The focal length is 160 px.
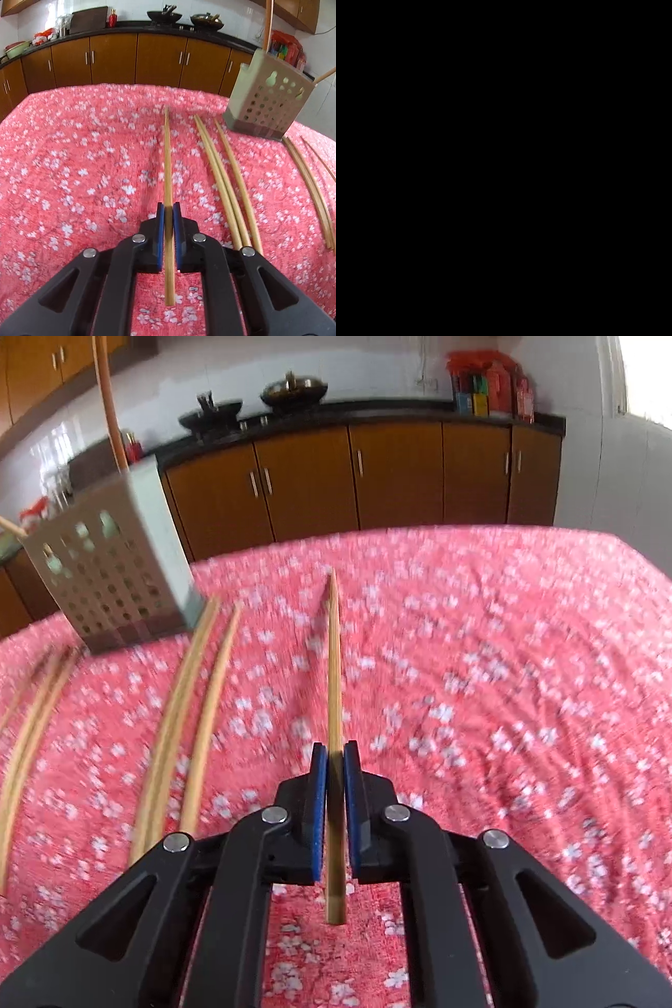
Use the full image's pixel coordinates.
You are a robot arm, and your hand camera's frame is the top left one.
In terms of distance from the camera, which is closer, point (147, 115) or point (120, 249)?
point (120, 249)

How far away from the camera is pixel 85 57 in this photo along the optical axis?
0.913m

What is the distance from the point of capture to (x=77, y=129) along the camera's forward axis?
0.196m

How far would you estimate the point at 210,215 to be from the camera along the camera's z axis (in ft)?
0.470

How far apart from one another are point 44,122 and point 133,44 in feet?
3.630

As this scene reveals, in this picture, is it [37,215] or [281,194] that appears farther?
[281,194]

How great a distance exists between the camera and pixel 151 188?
0.504ft

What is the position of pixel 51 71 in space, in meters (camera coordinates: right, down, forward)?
(-1.019, -0.848, 0.904)

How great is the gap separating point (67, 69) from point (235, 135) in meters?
1.422

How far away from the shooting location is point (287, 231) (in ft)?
0.444

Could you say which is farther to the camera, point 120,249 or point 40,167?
point 40,167

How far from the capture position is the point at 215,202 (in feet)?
0.503

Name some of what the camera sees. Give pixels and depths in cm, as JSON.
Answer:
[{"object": "bamboo chopstick", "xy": [167, 160], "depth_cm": 16.2}, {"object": "red floral tablecloth", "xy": [53, 181], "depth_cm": 13.9}, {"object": "beige perforated utensil holder", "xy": [270, 103], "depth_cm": 19.5}]

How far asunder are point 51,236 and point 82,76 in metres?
1.395

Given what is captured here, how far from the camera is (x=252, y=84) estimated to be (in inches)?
6.90

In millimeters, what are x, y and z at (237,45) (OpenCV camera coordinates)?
(588, -1040, 948)

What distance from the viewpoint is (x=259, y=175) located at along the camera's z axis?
0.610ft

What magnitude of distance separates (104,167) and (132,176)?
3.4 centimetres
